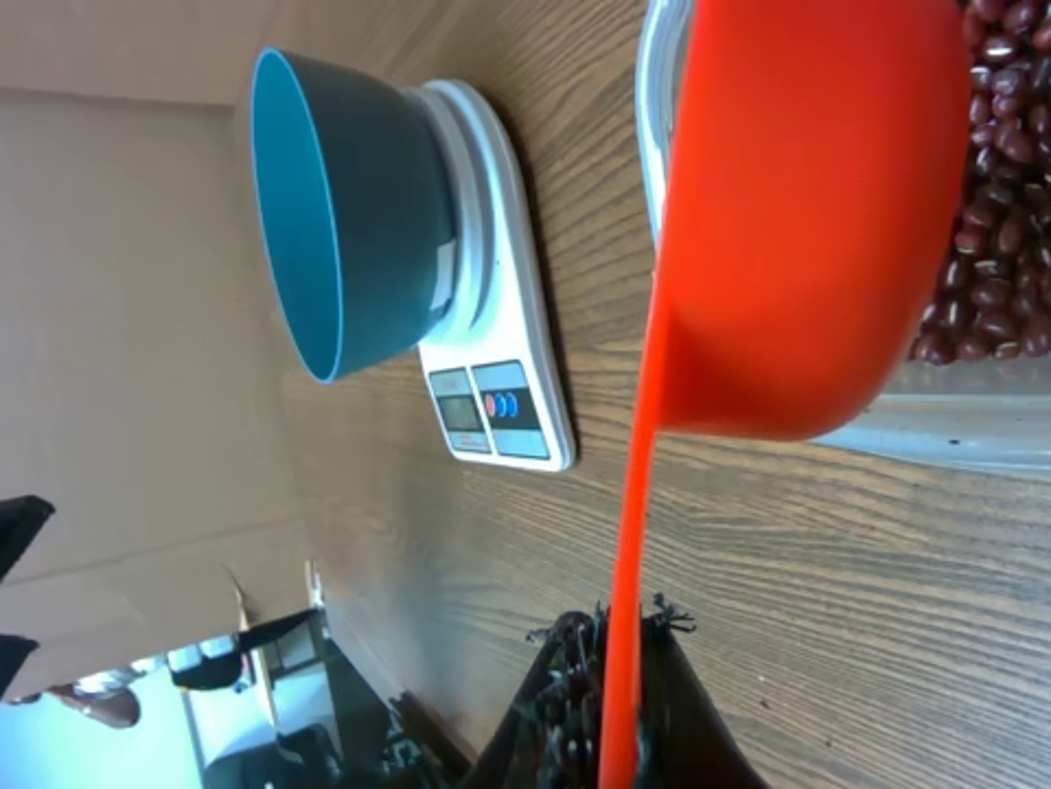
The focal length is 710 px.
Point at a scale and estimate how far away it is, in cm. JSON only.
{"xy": [509, 329], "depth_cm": 36.6}
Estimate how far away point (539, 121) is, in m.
0.348
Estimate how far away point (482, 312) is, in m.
0.379
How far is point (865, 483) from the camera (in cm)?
22.9
